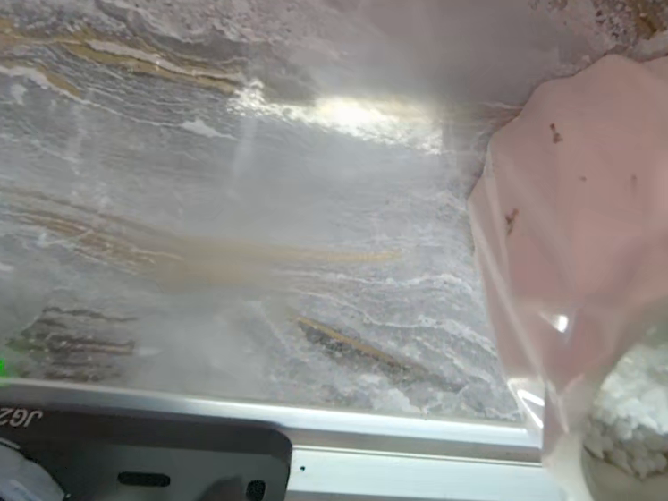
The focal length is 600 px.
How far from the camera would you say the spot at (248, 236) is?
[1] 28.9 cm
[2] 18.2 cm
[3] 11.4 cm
2
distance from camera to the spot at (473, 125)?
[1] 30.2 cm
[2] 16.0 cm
2
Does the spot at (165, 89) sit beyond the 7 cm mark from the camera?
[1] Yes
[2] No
1
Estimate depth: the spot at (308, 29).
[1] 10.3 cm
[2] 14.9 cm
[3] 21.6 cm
2
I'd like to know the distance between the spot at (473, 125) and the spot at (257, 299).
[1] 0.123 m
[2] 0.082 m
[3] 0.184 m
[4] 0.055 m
2
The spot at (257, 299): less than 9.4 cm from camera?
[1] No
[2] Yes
1
